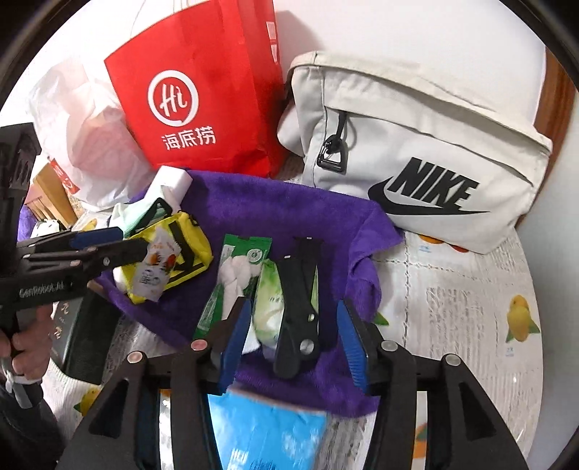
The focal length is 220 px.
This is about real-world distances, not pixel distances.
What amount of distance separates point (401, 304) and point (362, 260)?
0.062 meters

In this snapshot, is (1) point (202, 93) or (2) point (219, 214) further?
(2) point (219, 214)

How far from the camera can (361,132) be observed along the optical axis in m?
0.186

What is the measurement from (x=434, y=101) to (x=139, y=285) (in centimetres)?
32.4

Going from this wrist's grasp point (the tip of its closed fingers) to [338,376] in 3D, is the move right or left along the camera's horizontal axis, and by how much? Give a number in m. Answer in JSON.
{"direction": "right", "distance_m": 0.030}

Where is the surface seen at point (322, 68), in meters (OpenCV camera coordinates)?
(0.027, -0.168, 0.160)

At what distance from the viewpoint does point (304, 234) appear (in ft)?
0.817

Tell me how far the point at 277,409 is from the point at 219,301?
4.76 inches

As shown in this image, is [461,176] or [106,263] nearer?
[106,263]

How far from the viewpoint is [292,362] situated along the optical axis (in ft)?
0.501

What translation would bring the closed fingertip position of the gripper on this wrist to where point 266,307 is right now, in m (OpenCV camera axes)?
(-0.024, 0.015, 0.049)

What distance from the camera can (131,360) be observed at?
5.8cm

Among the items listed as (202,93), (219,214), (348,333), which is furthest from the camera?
(219,214)

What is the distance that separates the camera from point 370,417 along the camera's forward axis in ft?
0.449

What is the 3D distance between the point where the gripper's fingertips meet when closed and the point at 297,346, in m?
0.050

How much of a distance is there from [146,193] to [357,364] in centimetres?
32.3

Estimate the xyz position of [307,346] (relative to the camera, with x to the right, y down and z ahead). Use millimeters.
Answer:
(10, 77, 158)

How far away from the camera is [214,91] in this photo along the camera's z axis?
20.1 centimetres

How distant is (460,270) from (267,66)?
344 millimetres

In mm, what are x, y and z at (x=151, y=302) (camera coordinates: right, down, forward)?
(-161, 64, 209)

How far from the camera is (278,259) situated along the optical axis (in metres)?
0.203

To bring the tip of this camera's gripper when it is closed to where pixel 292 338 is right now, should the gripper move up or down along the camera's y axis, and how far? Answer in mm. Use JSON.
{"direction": "down", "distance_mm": 35}

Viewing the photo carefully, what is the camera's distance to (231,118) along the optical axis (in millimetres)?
230

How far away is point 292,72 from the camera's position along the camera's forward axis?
0.639 ft

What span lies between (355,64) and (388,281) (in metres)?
0.215

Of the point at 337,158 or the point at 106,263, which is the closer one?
the point at 106,263

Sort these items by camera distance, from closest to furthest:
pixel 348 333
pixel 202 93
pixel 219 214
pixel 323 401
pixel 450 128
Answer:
1. pixel 348 333
2. pixel 323 401
3. pixel 450 128
4. pixel 202 93
5. pixel 219 214
